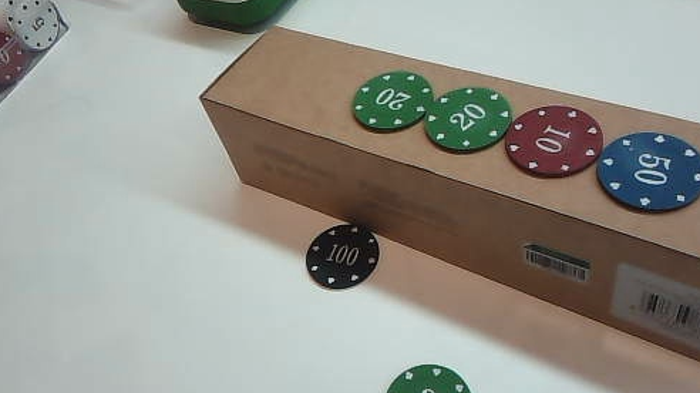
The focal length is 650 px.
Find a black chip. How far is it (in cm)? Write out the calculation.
Position in the image: (342, 258)
Opposite edges: (306, 257), (377, 257)
Apparent size = 377 - 306 = 71 px
Physical size: about 3.8 cm
Distance = focal length * physical size / apparent size = 650 * 3.8 / 71 = 34.8 cm
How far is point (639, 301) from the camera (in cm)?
25.7
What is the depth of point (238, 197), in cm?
37.6
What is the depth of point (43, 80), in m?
0.495
